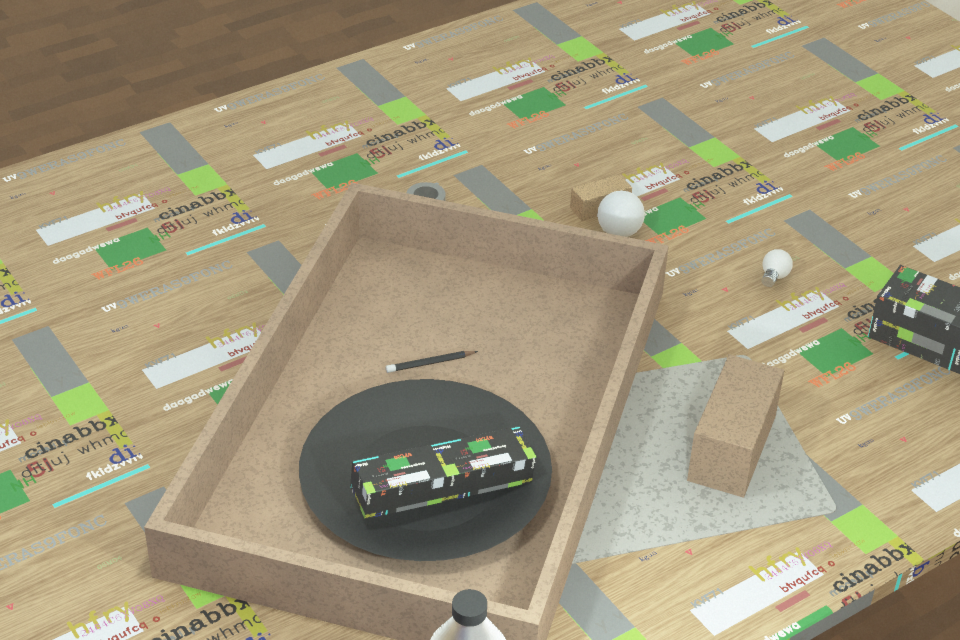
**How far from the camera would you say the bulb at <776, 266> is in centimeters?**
Maybe 208 centimetres.

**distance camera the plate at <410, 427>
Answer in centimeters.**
Its depth is about 188 centimetres.

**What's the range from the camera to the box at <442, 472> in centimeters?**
Somewhere near 175 centimetres.

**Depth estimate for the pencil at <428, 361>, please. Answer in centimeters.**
I'd estimate 196 centimetres.

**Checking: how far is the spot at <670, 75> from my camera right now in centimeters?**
Close to 245 centimetres.

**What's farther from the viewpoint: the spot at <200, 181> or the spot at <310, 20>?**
The spot at <310, 20> is further away.

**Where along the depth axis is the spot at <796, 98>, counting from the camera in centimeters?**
Its depth is about 241 centimetres.

